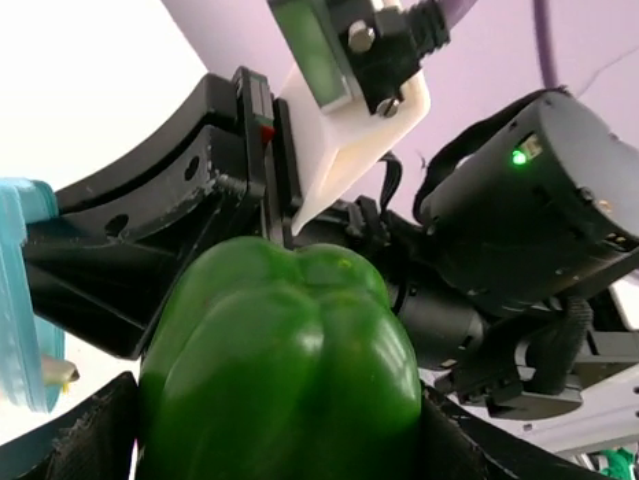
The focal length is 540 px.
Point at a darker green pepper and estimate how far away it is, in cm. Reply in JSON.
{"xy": [281, 386], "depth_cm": 10.5}
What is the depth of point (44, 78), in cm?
50.2
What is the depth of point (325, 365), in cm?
10.8
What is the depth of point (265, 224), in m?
0.156
